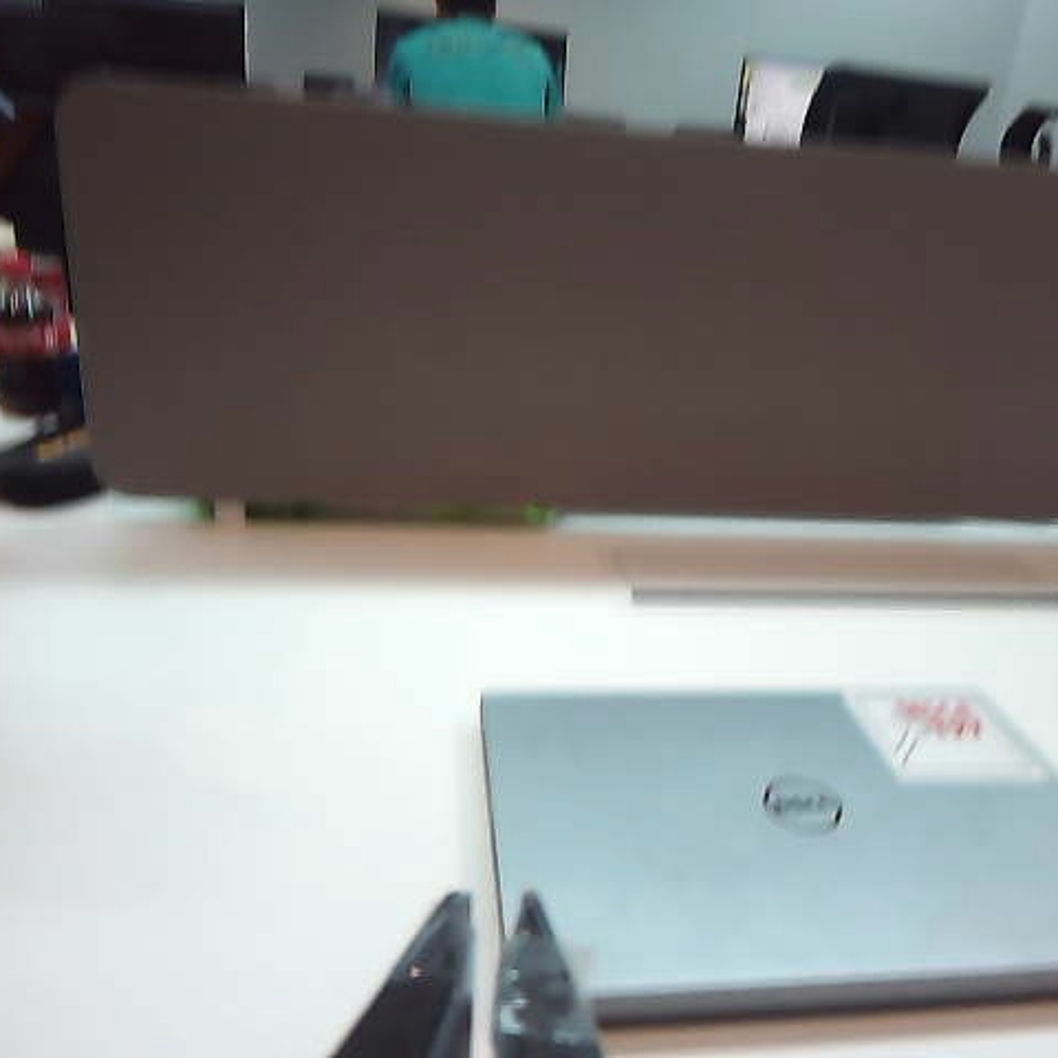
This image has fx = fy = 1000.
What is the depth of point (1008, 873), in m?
0.486
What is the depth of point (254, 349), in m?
0.775
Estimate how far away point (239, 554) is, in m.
0.783
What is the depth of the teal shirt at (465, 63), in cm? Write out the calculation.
True size ~ 46.3 cm
Opposite edges: (393, 57), (553, 72)
Size in pixels = sqrt((553 - 393)**2 + (72 - 57)**2) = 161 px
Distance = focal length * true size / size in pixels = 1000 * 46.3 / 161 = 287.6 cm
